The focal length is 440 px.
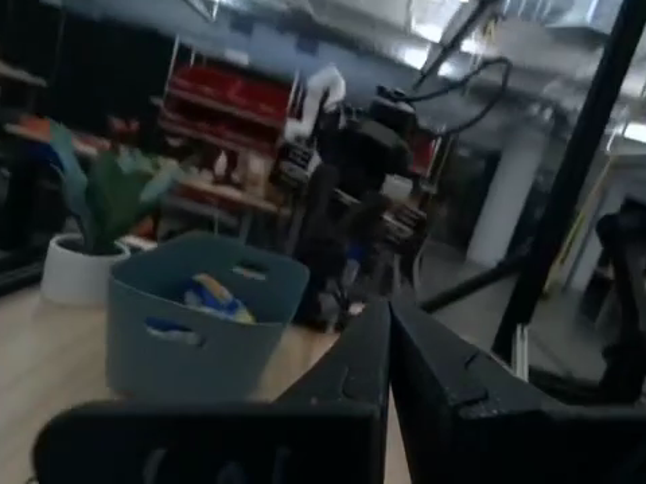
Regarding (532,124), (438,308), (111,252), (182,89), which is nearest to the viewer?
(111,252)

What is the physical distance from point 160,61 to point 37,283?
3.754m

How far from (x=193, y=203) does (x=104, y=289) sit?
9.440 ft

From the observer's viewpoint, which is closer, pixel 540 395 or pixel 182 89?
pixel 540 395

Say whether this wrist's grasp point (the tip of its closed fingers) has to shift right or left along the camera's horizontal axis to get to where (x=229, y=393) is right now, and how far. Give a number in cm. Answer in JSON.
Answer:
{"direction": "left", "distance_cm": 11.1}

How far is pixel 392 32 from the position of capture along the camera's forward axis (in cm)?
413.9

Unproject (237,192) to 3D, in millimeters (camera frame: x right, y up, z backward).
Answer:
(-632, 365, -3310)

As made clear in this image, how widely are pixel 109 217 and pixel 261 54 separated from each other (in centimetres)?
384.1

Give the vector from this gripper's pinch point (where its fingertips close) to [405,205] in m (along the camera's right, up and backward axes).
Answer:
(0.077, 0.062, -0.385)

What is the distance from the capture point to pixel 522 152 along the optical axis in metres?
4.391

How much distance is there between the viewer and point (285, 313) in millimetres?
627

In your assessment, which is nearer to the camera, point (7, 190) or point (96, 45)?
point (7, 190)

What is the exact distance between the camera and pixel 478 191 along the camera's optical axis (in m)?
4.499

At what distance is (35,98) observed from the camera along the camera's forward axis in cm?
385.1

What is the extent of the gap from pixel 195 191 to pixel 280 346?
286.9 cm

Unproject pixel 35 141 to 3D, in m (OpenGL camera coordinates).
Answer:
(-1.878, 0.656, -2.979)

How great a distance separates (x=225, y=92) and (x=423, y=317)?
13.162ft

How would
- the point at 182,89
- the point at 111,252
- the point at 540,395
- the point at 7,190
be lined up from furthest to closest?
1. the point at 182,89
2. the point at 7,190
3. the point at 111,252
4. the point at 540,395

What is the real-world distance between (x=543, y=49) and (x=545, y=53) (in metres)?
0.047

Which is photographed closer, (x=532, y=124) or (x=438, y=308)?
(x=438, y=308)

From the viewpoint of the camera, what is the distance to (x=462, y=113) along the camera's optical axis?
172.38 inches

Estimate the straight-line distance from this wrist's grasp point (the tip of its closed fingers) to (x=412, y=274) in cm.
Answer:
322.9

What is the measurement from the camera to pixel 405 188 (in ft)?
1.629

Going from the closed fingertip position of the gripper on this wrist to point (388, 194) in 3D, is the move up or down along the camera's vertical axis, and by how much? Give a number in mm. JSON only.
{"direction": "up", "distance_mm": 75}

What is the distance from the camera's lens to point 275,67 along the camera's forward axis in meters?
4.050

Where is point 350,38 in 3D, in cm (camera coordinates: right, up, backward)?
(26.0, 189.9, -405.4)

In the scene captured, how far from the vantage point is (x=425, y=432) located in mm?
72
